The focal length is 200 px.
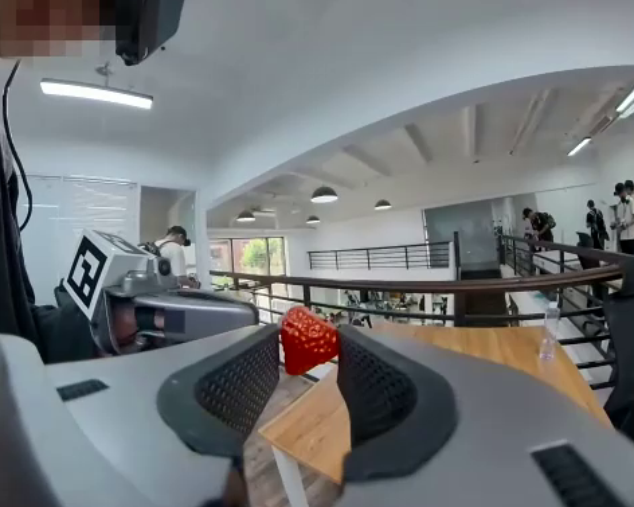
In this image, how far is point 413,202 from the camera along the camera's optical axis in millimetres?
5324

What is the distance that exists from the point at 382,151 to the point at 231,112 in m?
3.27

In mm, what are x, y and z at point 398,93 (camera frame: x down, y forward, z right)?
(-914, 944, 483)

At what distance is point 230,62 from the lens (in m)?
1.58

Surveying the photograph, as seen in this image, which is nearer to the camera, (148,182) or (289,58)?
(289,58)

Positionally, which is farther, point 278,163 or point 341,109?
point 278,163

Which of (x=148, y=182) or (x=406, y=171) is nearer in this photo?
(x=148, y=182)

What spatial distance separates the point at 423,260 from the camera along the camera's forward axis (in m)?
5.30

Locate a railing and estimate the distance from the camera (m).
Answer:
(443,285), 1.071 m

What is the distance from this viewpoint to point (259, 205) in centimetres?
588.6

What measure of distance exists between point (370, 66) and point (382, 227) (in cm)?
522.7

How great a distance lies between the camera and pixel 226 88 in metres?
1.95

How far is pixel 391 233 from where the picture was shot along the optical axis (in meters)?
5.82

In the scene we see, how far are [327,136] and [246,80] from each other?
1639 millimetres

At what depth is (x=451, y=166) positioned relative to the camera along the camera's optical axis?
451.8 centimetres

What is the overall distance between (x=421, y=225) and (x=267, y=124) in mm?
4873

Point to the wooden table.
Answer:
(496, 354)

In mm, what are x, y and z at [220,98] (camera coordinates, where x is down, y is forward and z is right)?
(-2027, 2104, -1262)

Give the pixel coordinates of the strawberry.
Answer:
(309, 339)

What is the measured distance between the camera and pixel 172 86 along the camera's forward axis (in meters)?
1.69
